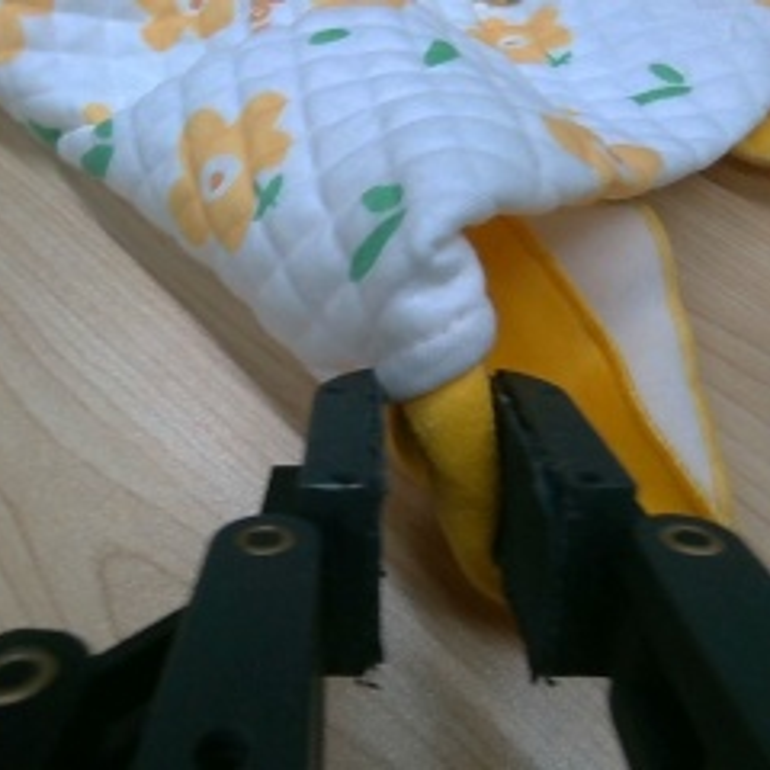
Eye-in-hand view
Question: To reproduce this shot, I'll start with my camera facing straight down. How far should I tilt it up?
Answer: 31 degrees.

